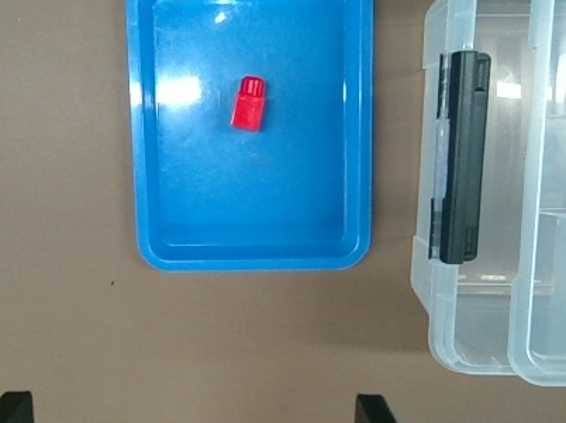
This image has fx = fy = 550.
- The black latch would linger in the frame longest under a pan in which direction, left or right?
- Right.
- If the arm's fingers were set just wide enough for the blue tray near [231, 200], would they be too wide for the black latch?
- Yes.
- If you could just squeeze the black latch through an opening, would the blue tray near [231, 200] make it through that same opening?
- No.
